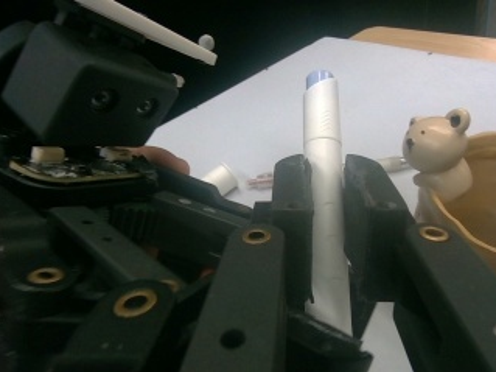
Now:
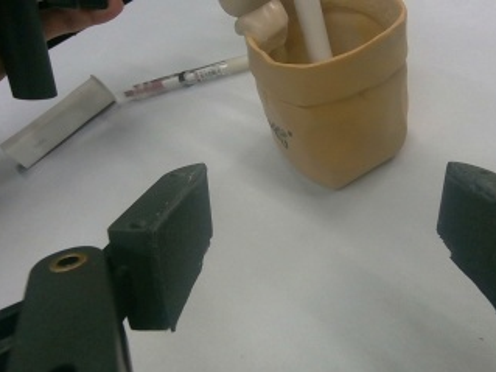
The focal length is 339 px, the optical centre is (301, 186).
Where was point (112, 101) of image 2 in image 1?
[235, 187]
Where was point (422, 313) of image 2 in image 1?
out of view
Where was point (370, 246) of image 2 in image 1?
out of view
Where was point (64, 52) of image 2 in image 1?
[186, 122]
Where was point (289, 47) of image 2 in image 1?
hidden
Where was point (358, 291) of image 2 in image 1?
out of view
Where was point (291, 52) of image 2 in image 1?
hidden
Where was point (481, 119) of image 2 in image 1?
out of view
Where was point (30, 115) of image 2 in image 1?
hidden
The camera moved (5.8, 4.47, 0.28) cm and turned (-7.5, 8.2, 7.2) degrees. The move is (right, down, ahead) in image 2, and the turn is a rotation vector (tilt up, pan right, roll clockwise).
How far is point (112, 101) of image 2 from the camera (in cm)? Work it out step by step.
In image 1: (235, 187)
Lens distortion: small
Without the rotation = (235, 187) rotated by (7.5, -8.2, -7.2) degrees = (180, 153)
Shift in x = 180 − 112 = 68 px
Pixels from centre = 180 − 301 = -121 px
Depth = (focal length × move right − pixels from centre × move ahead) ÷ shift = (339 × 5.8 − (-121) × 0.28) ÷ 68 = (1966.2 − (-33.88)) ÷ 68 = 2000.08 ÷ 68 = 29.4 cm
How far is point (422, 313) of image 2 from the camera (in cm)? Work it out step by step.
In image 1: out of view, so can't triangulate
Estimated depth ≈ 13.5 cm
